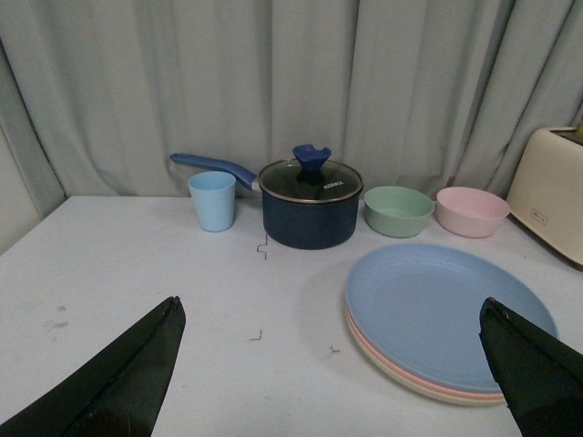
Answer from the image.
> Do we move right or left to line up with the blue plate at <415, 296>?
Right
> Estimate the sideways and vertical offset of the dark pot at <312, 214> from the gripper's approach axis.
Right 2.3 centimeters and down 18.4 centimeters
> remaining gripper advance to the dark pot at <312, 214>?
39.0 centimeters
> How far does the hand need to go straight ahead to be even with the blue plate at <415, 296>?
28.0 centimeters
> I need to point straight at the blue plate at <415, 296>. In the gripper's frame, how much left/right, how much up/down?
Right 15.2 centimeters and down 24.5 centimeters
